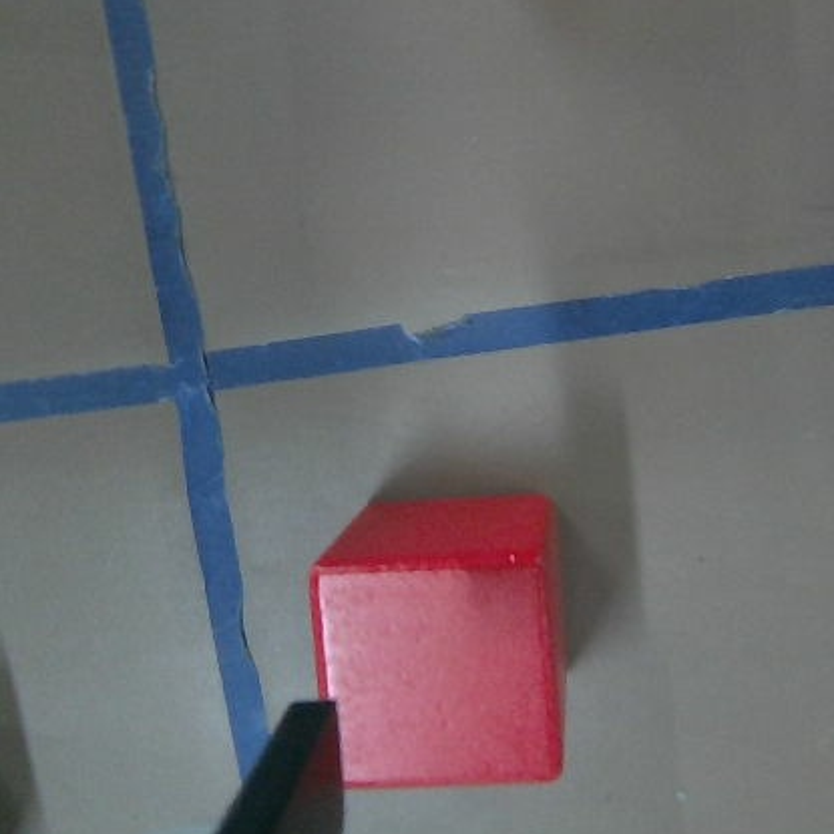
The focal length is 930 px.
Would the hand remain short of the red block at (435, 593) following a 0.076 meters forward move along its axis?
No
How far left/right must the TCP travel to sit in line with the red block at (435, 593)?
I'd say 0.035 meters to the left.
image from the wrist: is it up or down to get on the red block at (435, 593)
Up in the wrist-cam view.
